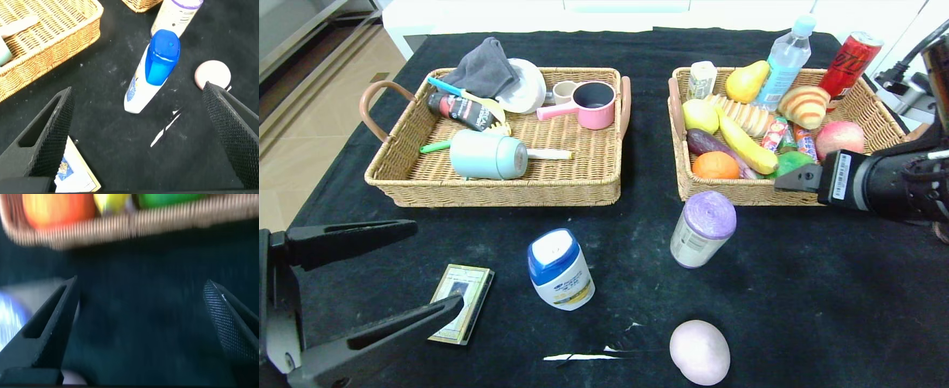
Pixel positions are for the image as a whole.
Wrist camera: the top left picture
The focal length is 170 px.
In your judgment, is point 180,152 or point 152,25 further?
point 152,25

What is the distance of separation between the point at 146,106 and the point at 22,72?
0.220m

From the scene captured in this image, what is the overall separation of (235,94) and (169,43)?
11.09 inches

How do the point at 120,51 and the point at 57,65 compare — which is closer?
the point at 57,65

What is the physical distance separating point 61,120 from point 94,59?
27.0 cm

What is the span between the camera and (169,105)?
13.53 inches

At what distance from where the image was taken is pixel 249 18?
1.620 feet

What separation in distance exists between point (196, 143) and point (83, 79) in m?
0.241

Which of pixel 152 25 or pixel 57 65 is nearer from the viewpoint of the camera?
pixel 57 65

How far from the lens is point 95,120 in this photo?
30.3 cm

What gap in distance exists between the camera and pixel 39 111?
0.947 feet

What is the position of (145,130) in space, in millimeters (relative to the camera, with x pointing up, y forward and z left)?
(-60, 315, -28)

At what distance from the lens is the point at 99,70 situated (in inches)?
13.39

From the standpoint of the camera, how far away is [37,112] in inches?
11.32

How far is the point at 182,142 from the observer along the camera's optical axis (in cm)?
32.1

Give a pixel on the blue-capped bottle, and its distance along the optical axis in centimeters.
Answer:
[152,70], 18.8 centimeters

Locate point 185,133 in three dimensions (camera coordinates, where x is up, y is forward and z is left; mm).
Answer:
(-69, 328, -104)

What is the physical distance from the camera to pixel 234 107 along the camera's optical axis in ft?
0.329
